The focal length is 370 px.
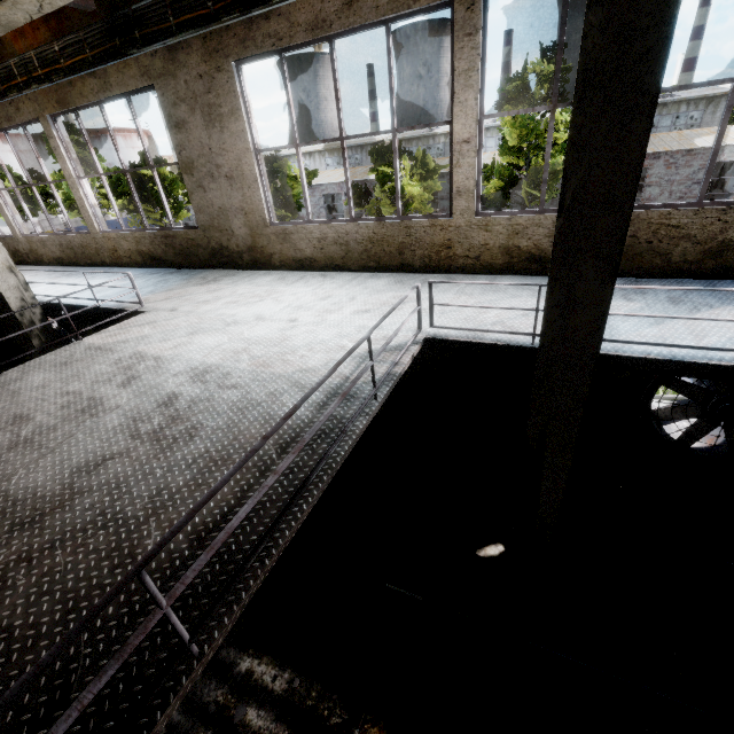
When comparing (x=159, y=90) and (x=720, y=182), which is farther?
(x=720, y=182)

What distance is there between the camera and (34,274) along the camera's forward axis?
10625mm

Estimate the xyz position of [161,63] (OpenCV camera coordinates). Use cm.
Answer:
(-378, -556, 673)

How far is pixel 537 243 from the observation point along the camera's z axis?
5.62 m

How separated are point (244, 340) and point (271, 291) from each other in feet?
6.73

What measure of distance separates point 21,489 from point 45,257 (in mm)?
12192

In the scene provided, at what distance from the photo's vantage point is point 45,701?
1.61 metres

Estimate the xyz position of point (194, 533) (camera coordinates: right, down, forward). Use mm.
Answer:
(-1075, 1039, 2285)

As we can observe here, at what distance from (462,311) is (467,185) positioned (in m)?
2.17

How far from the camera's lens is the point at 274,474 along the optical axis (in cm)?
209

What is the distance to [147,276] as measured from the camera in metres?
8.79

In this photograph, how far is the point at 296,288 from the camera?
6656 millimetres

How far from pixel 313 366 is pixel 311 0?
17.9ft

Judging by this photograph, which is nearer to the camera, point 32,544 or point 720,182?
point 32,544

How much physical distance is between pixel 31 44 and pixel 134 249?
428 cm

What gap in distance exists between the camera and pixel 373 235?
6648mm

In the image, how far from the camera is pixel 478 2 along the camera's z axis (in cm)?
459

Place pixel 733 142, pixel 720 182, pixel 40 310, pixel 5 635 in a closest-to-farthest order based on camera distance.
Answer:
pixel 5 635
pixel 40 310
pixel 733 142
pixel 720 182

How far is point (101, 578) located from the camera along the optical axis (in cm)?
209

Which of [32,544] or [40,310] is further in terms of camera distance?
[40,310]

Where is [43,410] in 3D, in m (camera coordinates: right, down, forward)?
(-3.37, 0.45, 3.82)

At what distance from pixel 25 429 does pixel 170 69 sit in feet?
22.4

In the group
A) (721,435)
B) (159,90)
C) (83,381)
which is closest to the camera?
(83,381)
